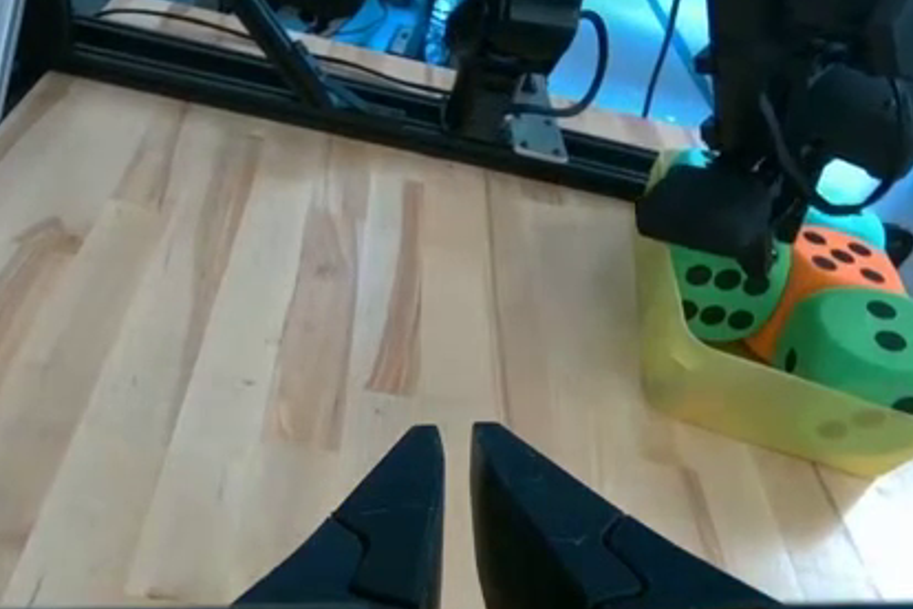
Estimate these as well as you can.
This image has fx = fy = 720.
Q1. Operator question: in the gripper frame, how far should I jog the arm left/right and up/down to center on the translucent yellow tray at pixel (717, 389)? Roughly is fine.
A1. Right by 19 cm / down by 13 cm

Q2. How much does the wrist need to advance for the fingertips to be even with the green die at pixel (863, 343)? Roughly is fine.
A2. Approximately 30 cm

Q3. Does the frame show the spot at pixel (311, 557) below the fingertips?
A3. Yes

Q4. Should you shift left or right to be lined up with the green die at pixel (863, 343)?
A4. Right

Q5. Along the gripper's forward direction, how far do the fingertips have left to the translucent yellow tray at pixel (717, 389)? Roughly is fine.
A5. Approximately 32 cm

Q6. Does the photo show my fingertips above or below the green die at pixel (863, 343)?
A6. Below

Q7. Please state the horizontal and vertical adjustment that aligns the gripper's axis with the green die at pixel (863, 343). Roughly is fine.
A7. Right by 26 cm / down by 9 cm

